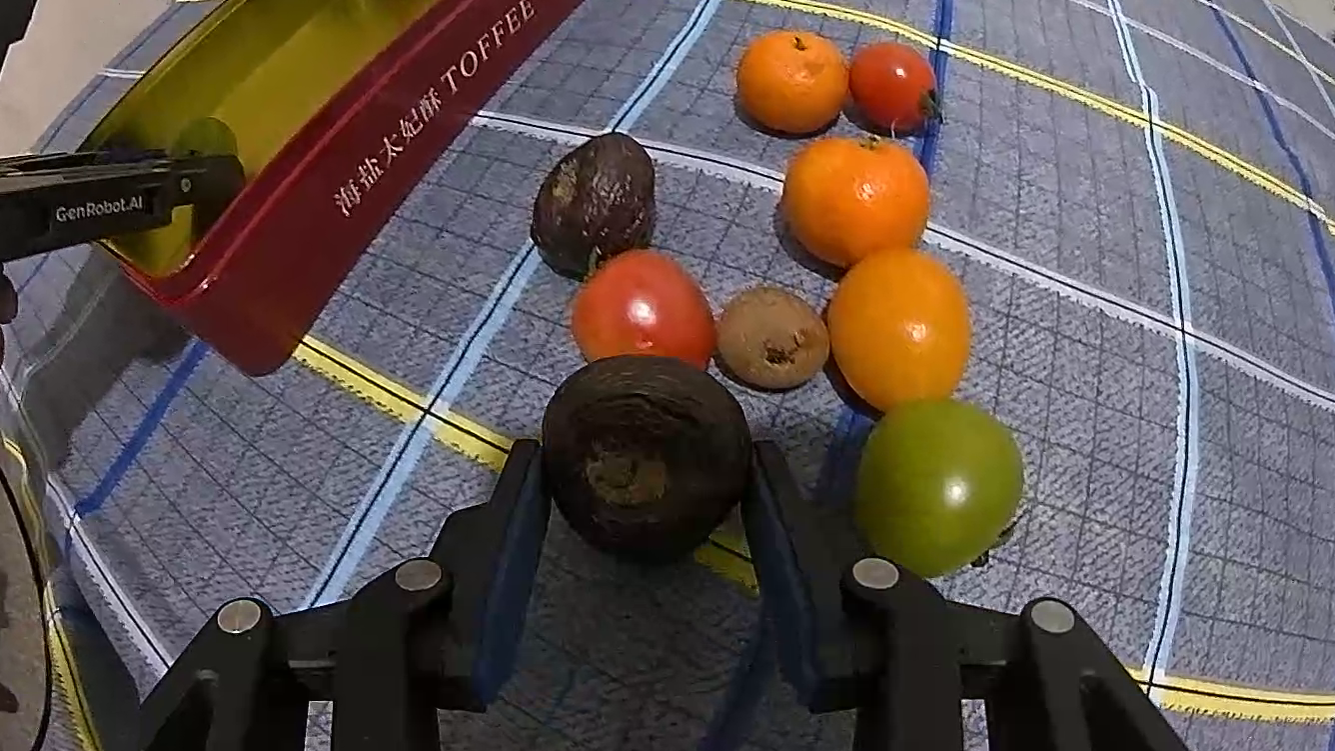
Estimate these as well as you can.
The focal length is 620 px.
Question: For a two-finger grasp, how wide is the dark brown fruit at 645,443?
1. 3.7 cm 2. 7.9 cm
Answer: 1

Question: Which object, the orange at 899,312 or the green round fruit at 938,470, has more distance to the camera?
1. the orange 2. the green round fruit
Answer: 1

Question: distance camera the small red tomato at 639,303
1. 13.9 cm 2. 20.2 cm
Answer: 1

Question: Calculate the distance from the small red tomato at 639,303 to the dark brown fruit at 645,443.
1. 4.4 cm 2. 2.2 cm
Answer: 1

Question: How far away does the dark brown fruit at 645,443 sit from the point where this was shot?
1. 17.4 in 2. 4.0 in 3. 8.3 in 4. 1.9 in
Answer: 2

